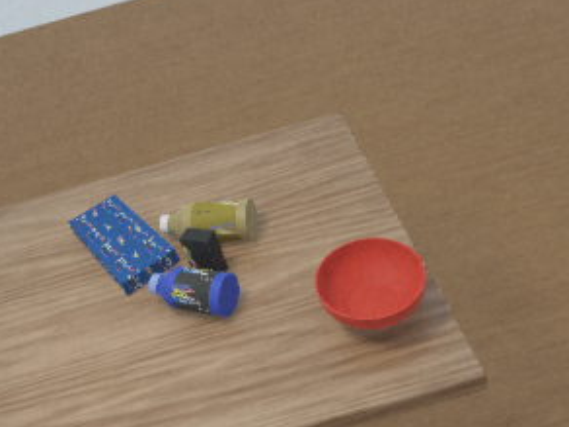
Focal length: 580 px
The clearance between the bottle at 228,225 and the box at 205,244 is 1.2 in.
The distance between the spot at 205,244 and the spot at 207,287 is 2.7 in.
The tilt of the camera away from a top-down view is 51 deg.
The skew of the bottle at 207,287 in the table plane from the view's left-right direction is 21 deg.
